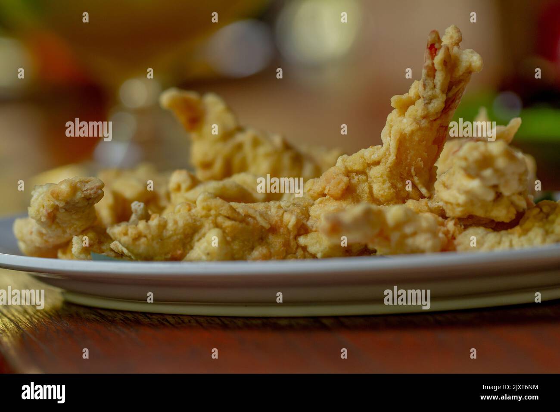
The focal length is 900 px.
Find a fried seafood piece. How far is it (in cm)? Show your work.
Position in the image: (216, 231)
Edge pixels: (111, 236), (306, 226)
Apparent size = sqrt((306 - 111)^2 + (236 - 226)^2) = 195 px
Real size ≈ 8.0 cm
Depth = focal length * real size / apparent size = 900 * 8.0 / 195 = 36.9 cm
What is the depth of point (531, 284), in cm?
35.4
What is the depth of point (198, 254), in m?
0.362
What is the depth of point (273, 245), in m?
0.370
